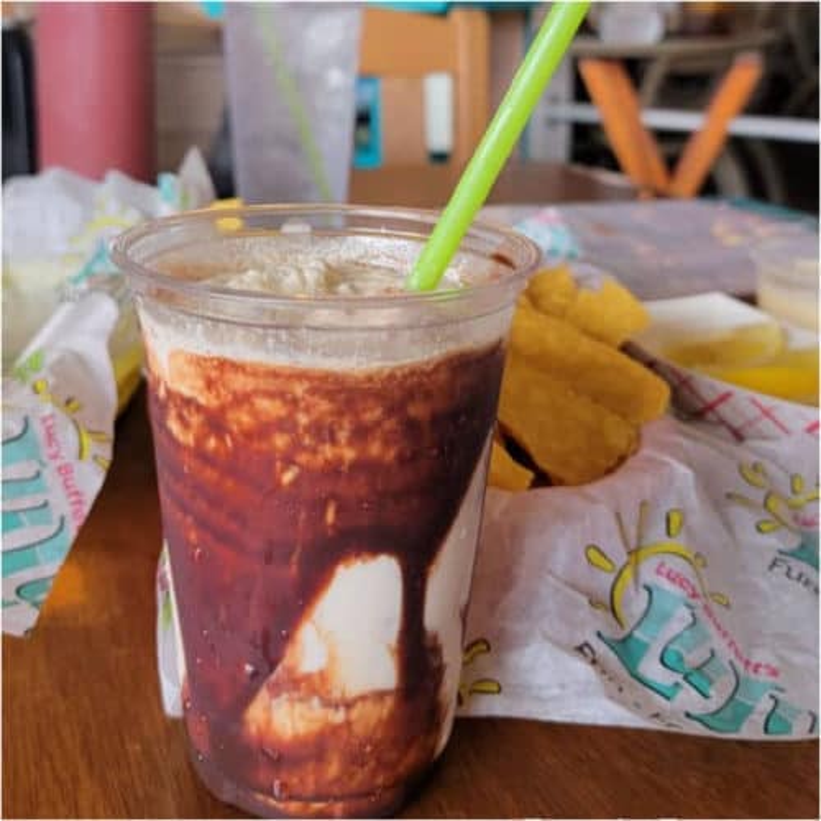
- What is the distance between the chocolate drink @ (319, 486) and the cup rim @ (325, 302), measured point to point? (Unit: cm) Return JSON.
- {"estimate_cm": 4.3}
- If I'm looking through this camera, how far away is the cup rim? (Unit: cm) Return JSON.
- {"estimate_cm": 32.6}
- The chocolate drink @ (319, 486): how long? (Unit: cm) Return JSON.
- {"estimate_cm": 13.8}
